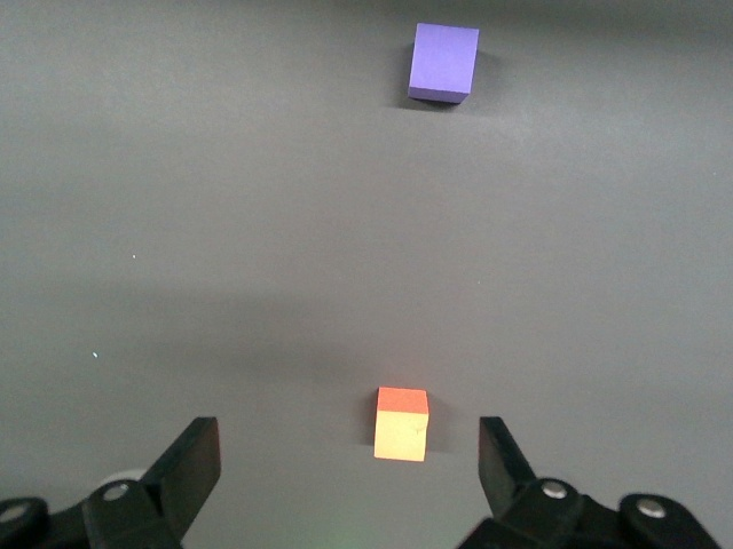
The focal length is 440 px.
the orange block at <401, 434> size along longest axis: 8cm
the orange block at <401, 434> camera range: 52cm
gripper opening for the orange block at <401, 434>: 6cm
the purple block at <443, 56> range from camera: 43cm
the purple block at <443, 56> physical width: 6cm
